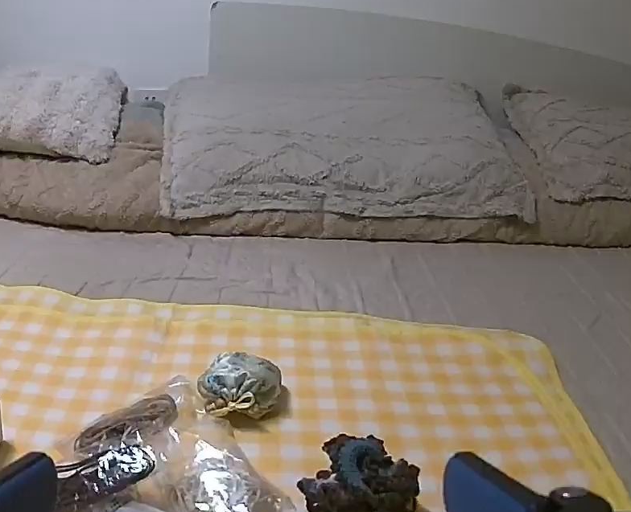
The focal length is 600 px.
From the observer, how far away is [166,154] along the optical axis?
3.574 ft

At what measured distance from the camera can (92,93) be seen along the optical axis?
3.637ft

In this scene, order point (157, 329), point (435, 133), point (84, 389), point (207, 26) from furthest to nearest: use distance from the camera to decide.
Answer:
1. point (207, 26)
2. point (435, 133)
3. point (157, 329)
4. point (84, 389)

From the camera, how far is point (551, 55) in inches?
54.91

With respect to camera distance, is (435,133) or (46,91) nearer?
(46,91)

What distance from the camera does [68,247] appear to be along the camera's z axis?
0.930 m

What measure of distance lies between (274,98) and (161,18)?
36.6 centimetres

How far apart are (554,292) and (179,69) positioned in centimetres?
95.4

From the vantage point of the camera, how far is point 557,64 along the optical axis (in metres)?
1.405

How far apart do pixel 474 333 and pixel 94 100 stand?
83.4 centimetres

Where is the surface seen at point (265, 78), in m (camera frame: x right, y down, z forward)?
(-0.106, -0.399, 1.299)

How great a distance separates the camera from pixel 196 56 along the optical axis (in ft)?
4.369

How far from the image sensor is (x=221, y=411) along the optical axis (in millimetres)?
554

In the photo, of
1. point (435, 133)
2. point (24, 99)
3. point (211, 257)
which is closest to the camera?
point (211, 257)

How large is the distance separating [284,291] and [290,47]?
2.390 ft

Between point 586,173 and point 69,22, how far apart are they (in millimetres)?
1203

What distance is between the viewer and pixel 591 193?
3.735 ft

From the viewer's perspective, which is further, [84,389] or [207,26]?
[207,26]

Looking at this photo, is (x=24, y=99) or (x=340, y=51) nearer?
(x=24, y=99)

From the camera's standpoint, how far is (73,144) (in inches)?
41.32

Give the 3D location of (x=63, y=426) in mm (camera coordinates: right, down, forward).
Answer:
(-242, 164, 527)

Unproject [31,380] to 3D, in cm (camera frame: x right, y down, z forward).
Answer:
(-30.7, 13.3, 58.9)

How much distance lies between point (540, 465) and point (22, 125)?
1.008 meters
